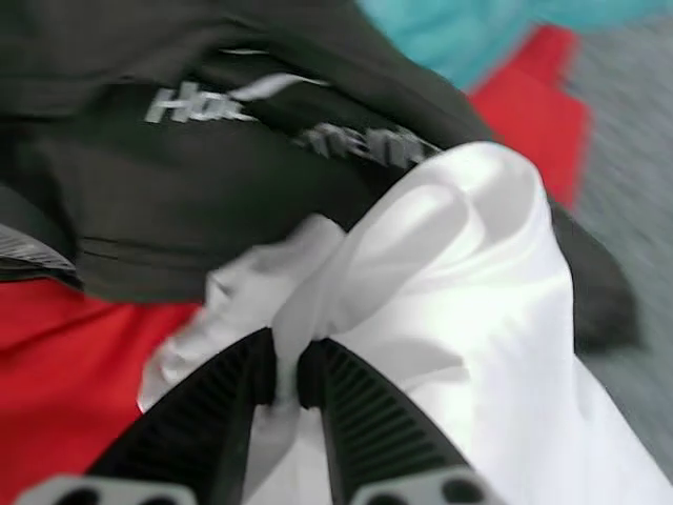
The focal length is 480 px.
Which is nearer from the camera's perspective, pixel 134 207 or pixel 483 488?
pixel 483 488

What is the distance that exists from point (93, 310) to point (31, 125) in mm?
76

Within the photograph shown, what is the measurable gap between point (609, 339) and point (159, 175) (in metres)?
0.192

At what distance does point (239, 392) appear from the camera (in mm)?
100

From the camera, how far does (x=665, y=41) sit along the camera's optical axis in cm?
24.6

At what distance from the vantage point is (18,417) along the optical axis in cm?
18.6

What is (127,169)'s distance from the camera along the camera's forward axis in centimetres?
18.5

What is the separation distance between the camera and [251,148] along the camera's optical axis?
0.622 ft

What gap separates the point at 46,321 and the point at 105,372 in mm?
31

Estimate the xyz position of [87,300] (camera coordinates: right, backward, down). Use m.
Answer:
(-0.098, -0.195, 0.022)

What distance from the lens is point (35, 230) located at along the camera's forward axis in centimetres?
16.4

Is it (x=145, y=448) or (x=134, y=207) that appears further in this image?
(x=134, y=207)

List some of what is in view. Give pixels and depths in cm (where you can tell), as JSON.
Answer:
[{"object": "white shirt", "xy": [463, 274]}, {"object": "dark shirt", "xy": [159, 189], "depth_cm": 18.6}]

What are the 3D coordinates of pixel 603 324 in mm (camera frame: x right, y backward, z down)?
(111, -195, 32)

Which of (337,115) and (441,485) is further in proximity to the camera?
(337,115)

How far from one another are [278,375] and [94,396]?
0.108 meters

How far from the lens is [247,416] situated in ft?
0.330

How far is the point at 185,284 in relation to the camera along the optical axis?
0.190m
